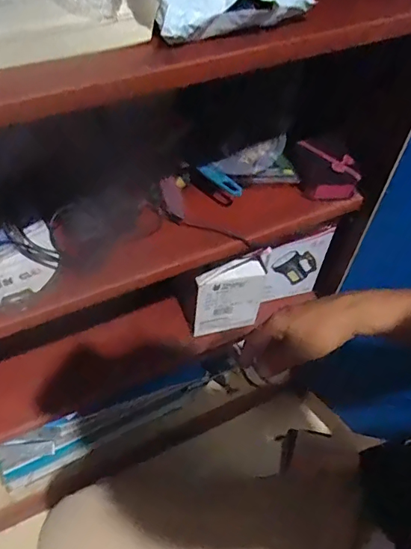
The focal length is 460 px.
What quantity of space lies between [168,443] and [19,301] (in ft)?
1.869

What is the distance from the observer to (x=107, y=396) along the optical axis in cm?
84.7

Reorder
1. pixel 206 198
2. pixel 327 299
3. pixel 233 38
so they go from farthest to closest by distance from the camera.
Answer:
1. pixel 206 198
2. pixel 327 299
3. pixel 233 38

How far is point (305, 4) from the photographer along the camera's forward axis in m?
0.423

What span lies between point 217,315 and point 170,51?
0.442 m

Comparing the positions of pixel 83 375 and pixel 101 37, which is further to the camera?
pixel 83 375

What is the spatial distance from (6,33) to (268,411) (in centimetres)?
89.9

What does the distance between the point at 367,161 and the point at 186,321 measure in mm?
400

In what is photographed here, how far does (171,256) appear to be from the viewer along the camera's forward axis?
0.603 meters

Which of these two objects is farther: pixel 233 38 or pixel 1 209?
pixel 1 209

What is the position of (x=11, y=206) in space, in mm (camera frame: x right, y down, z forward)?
(-246, -86, 572)

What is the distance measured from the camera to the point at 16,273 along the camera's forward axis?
1.707 ft

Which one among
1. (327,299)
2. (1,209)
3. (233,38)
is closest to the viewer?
(233,38)

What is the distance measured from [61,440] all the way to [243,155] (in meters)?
0.580

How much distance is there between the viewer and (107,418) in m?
0.845

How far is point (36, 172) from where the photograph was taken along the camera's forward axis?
565 millimetres

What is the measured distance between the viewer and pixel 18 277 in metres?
0.519

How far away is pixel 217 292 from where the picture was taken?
2.352ft

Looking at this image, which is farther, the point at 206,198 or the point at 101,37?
the point at 206,198

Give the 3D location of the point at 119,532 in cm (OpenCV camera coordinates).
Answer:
(-8.7, 25.9, 44.5)

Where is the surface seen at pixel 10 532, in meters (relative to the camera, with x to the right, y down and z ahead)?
(-0.365, 0.485, 0.819)

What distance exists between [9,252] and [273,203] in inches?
13.76

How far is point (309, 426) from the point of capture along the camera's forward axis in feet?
3.413
